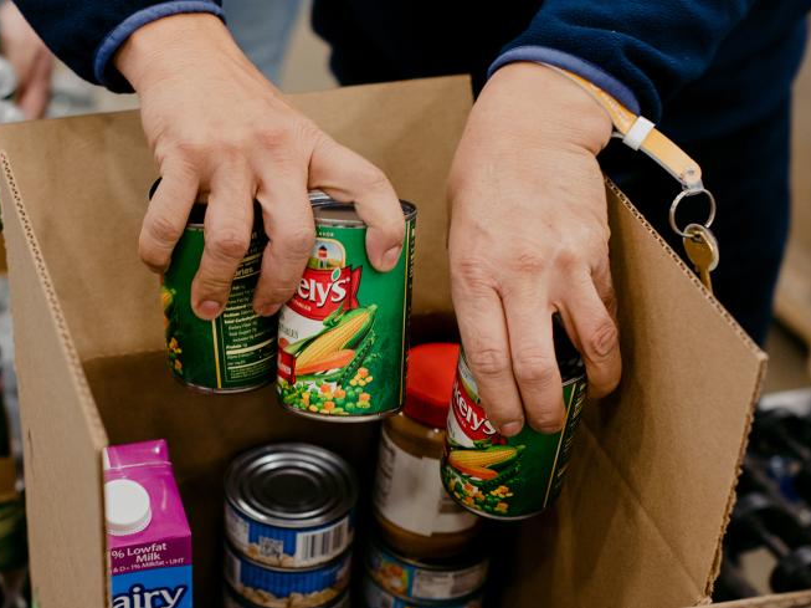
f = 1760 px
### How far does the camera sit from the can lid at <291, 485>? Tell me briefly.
The distance from the camera to the can lid at <291, 485> is 1121 mm.

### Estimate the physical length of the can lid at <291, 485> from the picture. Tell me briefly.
The estimate for the length of the can lid at <291, 485> is 83 mm.

